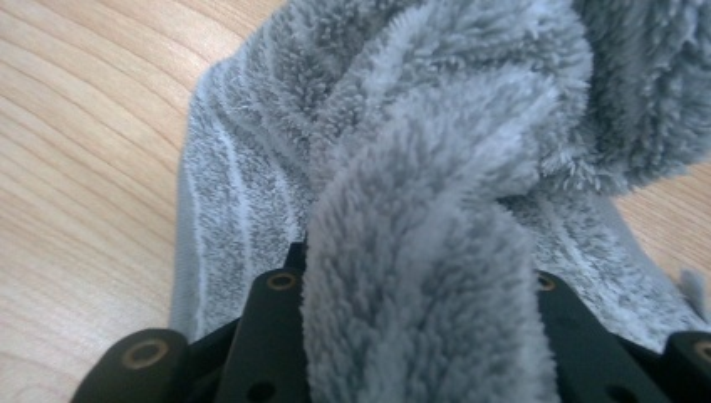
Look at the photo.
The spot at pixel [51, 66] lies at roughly 126mm from the camera.
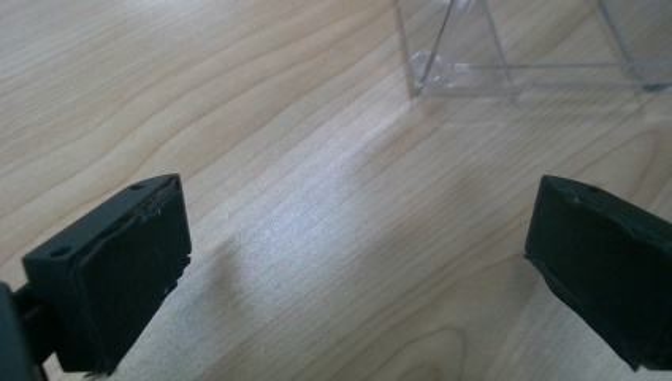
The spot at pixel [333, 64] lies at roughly 145mm from the camera.
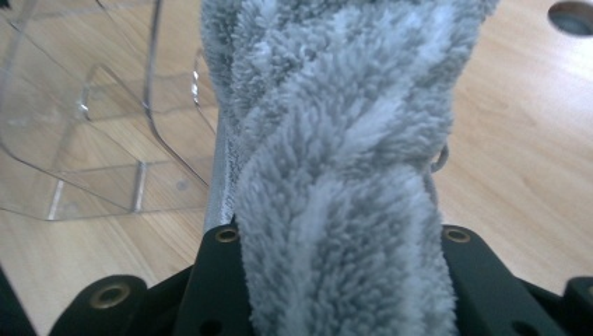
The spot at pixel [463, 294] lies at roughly 61mm from the camera.
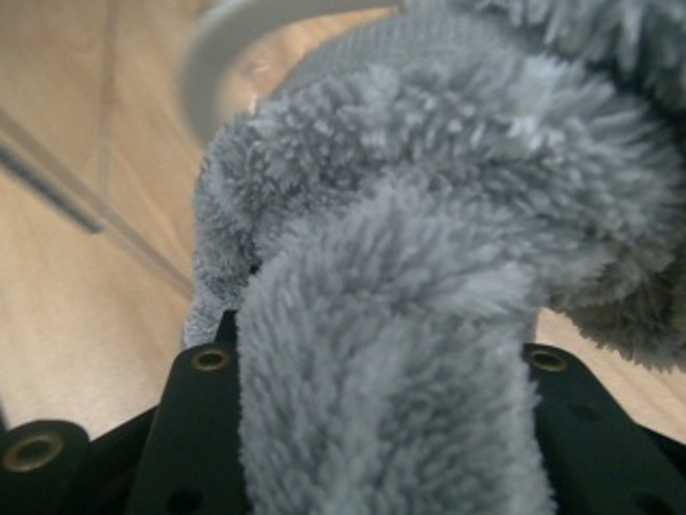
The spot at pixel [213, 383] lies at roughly 75mm from the camera.
